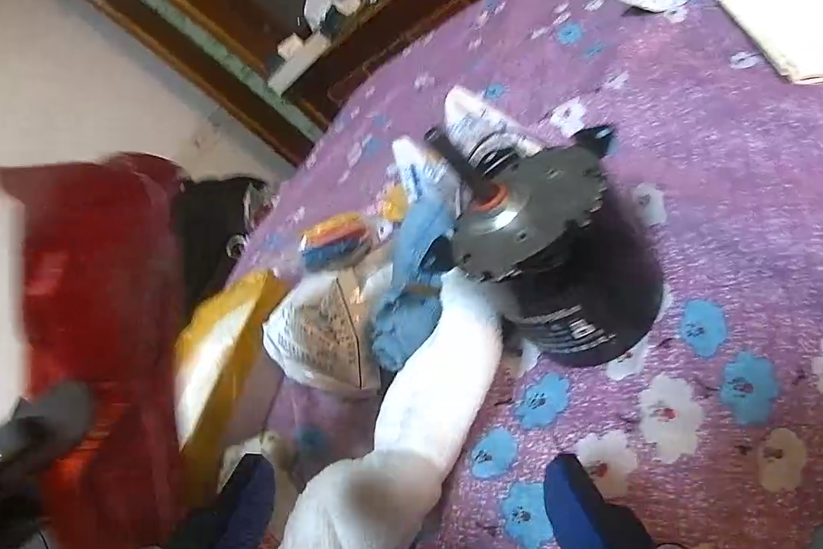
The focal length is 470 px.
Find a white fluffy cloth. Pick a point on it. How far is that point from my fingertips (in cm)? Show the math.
Where the fingertips would meet: at (413, 464), depth ≈ 12.9 cm
White fluffy cloth: at (354, 523), depth ≈ 14.5 cm
Ahead = object depth - fingertip depth = 14.5 - 12.9 = 1.6 cm
Right of the fingertips ≈ -1.9 cm
Down from the fingertips ≈ 2.5 cm
Straight-line distance = √(ahead² + right² + down²) = √(1.6² + (-1.9)² + 2.5²) = 3.5 cm
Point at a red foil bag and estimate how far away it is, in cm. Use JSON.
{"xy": [103, 264], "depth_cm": 11.6}
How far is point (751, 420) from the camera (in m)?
0.10
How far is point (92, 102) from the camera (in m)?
1.32
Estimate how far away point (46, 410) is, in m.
0.11
